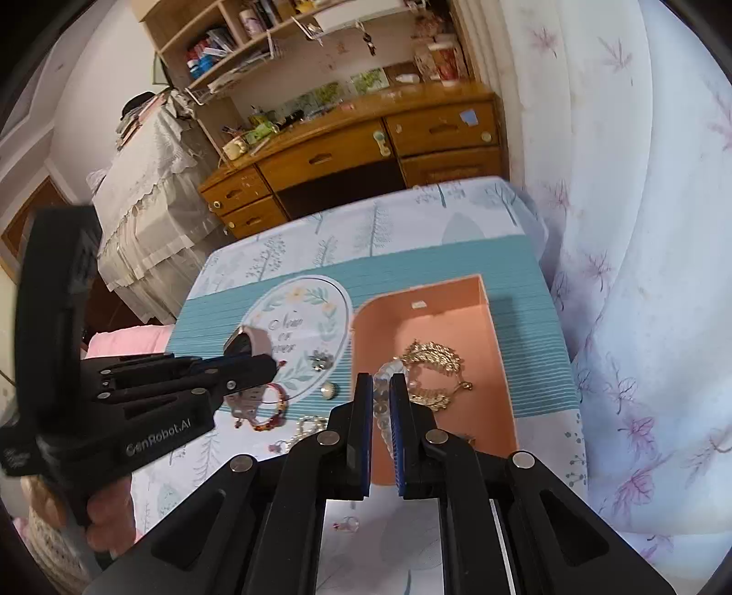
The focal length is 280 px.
Which is closer: the surface at column 423, row 380, the surface at column 553, row 148?
The surface at column 423, row 380
Which is closer: the surface at column 144, row 267, the surface at column 552, row 503?
The surface at column 552, row 503
Which is closer: the surface at column 391, row 285, the surface at column 511, row 322?
The surface at column 511, row 322
What's the depth of the surface at column 340, row 210 in this frame? No need to be exact.
Approximately 0.51m
If I drew a straight line from the surface at column 144, row 267 to the surface at column 552, row 503, how long would it be? No need to be exact.
Approximately 1.88m
From the surface at column 511, row 322, how far is the surface at column 423, row 380? No need to be exact.
Approximately 0.11m
Calculate the distance from the surface at column 391, row 285 to the surface at column 553, row 148. No need to be exact.
Approximately 0.41m
